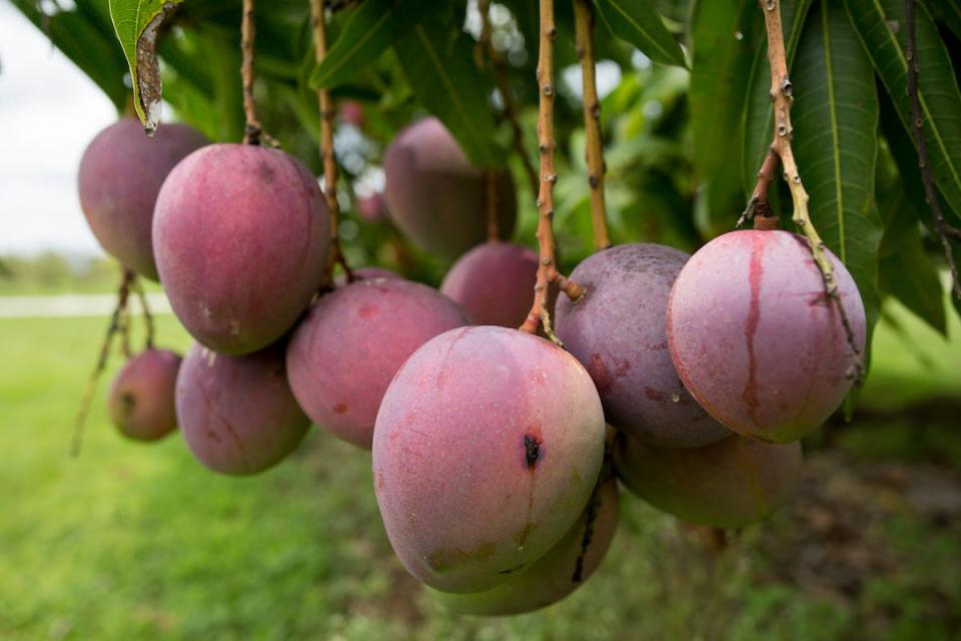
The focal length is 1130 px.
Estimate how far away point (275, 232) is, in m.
0.471
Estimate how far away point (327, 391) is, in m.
0.473
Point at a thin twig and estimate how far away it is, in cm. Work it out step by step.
Location: (100, 360)
Edges: (70, 454), (130, 271)
Size in pixels = √((130 - 70)² + (454 - 271)²) = 193 px
Physical size ≈ 11.2 cm
Depth = focal length × physical size / size in pixels = 1130 × 11.2 / 193 = 65.6 cm
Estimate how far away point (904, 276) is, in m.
0.572
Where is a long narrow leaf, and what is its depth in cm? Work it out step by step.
Location: (450, 87)
Edges: (416, 25), (497, 165)
Size in pixels = √((497 - 416)² + (165 - 25)²) = 162 px
Physical size ≈ 8.8 cm
Depth = focal length × physical size / size in pixels = 1130 × 8.8 / 162 = 61.4 cm
